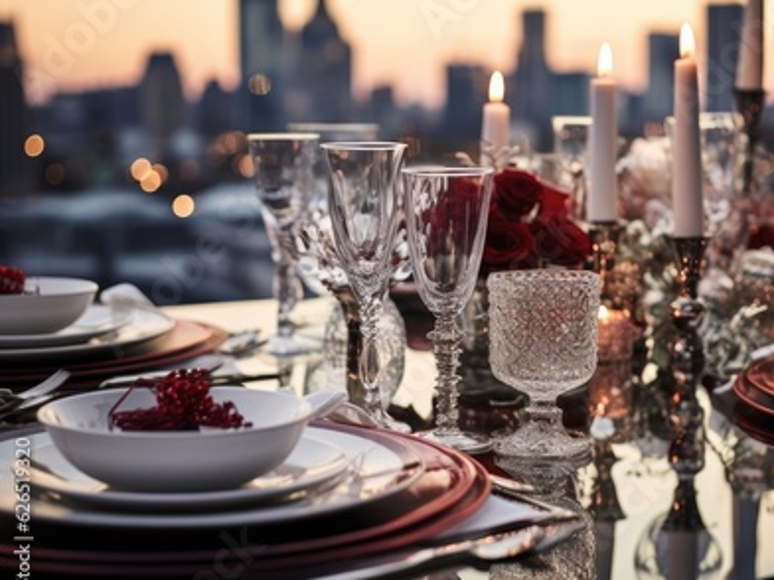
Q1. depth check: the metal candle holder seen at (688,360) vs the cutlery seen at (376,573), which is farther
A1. Probably the metal candle holder.

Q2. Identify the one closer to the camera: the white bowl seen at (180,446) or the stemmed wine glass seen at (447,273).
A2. The white bowl is nearer.

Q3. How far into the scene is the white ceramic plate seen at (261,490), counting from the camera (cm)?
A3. Approximately 127.5 centimetres.

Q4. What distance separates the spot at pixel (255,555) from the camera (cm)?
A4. It's about 124.0 centimetres away.

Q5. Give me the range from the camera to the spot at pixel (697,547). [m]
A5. The camera is 1.344 metres from the spot at pixel (697,547).

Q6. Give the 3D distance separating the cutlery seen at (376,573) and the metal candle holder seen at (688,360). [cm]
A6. My estimate is 65.6 centimetres.

